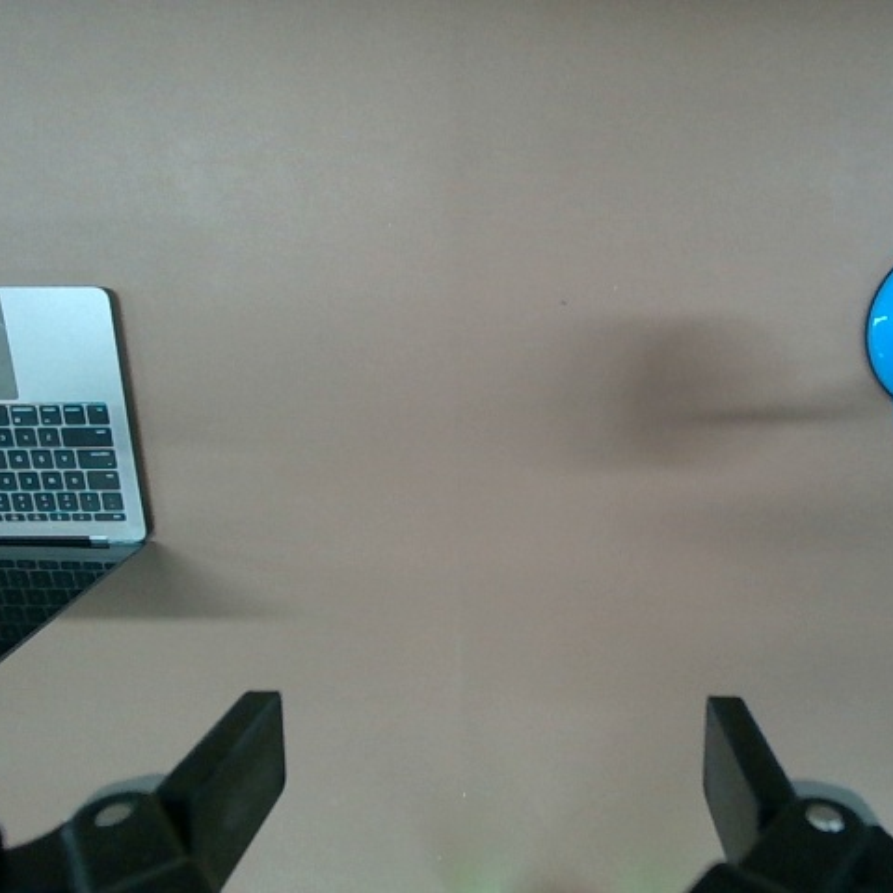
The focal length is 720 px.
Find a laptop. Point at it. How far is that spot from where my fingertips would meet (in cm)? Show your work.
Where the fingertips would meet: pixel (500, 711), depth ≈ 16.4 cm
Laptop: pixel (45, 482), depth ≈ 59.3 cm
Forward = object depth - fingertip depth = 59.3 - 16.4 = 42.9 cm
Right of the fingertips ≈ -40.7 cm
Down from the fingertips ≈ -3.2 cm
Total distance = sqrt(forward^2 + right^2 + down^2) = sqrt(42.9^2 + (-40.7)^2 + (-3.2)^2) = 59.2 cm
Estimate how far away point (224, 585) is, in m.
0.625
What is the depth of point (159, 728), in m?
0.659
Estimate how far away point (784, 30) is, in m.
0.519
